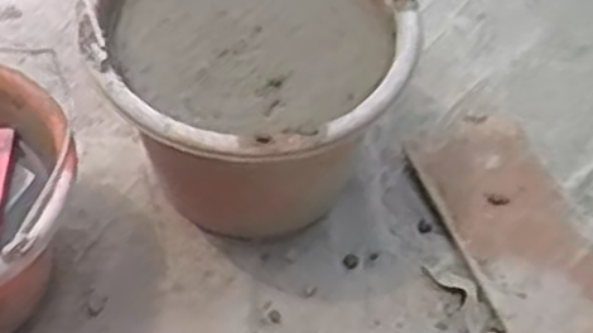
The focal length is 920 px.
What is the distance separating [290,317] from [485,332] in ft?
0.525

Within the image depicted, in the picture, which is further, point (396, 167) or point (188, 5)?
point (396, 167)

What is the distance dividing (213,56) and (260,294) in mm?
208

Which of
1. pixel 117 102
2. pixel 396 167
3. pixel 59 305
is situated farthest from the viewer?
pixel 396 167

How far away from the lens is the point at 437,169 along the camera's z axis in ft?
2.894

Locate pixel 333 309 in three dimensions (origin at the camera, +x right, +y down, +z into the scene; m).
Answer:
(0.031, 0.123, 0.804)

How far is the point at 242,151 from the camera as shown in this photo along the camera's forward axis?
656 mm

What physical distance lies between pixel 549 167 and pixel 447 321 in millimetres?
192

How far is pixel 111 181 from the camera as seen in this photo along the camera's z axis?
2.814 feet

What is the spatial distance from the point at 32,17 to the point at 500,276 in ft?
1.835

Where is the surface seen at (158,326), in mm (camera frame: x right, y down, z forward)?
(-118, 136, 782)

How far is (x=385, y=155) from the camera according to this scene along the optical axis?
2.936 feet

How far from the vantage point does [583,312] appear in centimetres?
79.2

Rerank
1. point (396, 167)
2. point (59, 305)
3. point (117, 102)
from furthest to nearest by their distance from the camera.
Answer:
point (396, 167) → point (59, 305) → point (117, 102)

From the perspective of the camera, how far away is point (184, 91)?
2.387ft

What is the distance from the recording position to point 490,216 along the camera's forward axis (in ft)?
2.807

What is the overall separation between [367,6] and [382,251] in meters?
0.215

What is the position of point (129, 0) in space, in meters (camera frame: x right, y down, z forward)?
(-0.142, -0.142, 0.772)

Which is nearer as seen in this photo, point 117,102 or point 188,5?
point 117,102

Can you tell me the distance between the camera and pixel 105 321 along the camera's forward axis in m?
0.780

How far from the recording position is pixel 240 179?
744 millimetres

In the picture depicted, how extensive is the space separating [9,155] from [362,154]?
1.103 ft
